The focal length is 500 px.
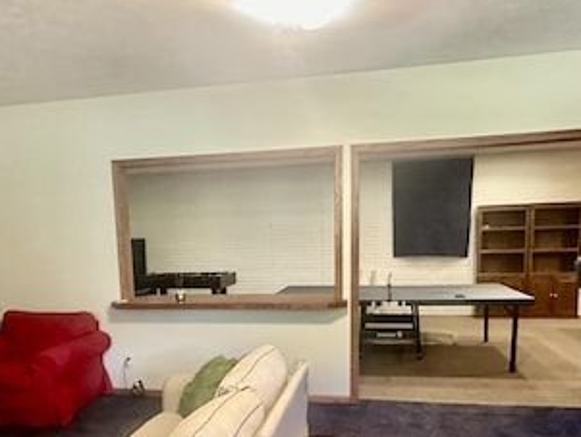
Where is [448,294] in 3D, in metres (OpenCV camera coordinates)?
(1.47, 0.75, 4.72)

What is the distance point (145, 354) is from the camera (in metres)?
3.98

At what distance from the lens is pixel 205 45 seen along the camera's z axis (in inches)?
122

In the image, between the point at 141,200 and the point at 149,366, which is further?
the point at 141,200

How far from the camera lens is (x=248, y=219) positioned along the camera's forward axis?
6913 millimetres

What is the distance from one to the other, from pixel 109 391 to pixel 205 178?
360 centimetres

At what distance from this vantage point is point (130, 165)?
4.05 meters

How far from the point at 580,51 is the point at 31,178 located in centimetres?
404

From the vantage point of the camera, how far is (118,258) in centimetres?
400

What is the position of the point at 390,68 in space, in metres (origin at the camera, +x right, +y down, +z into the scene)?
(0.67, -0.96, 3.71)

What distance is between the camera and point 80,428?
3156 millimetres

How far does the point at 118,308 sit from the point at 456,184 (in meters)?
5.07

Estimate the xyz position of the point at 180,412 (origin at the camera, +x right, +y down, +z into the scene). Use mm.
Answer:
(-527, 929, 2245)

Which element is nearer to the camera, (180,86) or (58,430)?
(58,430)

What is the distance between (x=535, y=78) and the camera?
3569mm

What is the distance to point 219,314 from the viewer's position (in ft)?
12.9

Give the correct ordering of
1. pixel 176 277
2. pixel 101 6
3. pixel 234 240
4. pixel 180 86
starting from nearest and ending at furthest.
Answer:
pixel 101 6, pixel 180 86, pixel 176 277, pixel 234 240

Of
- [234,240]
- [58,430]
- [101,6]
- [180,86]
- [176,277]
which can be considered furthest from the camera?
[234,240]

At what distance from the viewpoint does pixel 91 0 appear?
2497 mm

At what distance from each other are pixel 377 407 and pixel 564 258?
16.7ft

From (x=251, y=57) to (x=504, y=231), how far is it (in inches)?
212

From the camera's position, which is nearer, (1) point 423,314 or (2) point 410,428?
(2) point 410,428

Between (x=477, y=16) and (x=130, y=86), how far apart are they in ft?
7.57
